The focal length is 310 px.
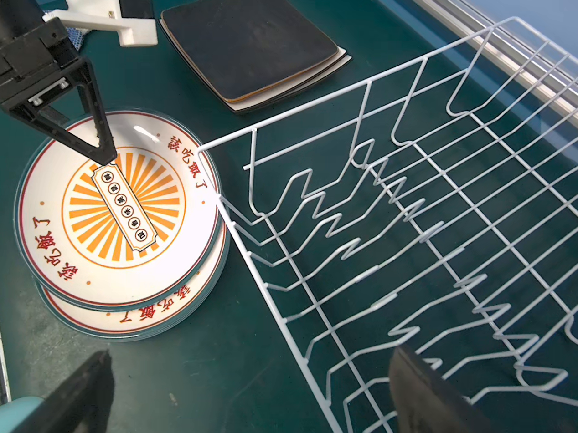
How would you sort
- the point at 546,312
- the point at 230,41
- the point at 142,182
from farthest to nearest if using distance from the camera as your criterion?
the point at 230,41, the point at 546,312, the point at 142,182

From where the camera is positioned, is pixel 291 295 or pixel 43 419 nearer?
pixel 43 419

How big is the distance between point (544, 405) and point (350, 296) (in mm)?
193

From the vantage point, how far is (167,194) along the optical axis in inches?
12.67

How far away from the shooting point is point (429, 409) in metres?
0.084

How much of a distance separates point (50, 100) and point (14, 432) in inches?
8.77

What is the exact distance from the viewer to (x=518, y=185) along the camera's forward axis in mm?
434

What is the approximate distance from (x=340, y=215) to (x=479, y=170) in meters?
0.218

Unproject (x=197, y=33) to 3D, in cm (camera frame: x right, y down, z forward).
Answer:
(-13.8, -25.9, 42.4)

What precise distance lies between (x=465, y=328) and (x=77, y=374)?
0.366 metres

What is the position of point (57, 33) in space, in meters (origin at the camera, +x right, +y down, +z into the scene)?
(-0.169, -0.125, 0.191)

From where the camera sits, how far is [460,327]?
33.4 cm

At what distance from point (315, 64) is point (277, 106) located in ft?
0.251

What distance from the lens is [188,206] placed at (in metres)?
0.322

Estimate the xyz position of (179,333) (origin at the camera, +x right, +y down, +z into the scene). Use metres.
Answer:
(-0.111, 0.109, 0.303)

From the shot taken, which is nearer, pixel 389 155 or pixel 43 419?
pixel 43 419

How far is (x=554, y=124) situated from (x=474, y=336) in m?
0.287

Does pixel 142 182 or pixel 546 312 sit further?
pixel 546 312

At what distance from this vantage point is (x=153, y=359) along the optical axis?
0.291m

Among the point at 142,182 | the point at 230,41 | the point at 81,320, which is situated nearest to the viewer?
the point at 81,320

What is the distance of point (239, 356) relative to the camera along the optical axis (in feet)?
1.006

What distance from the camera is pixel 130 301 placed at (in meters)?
0.281

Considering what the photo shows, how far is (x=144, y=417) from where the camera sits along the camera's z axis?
10.77 inches
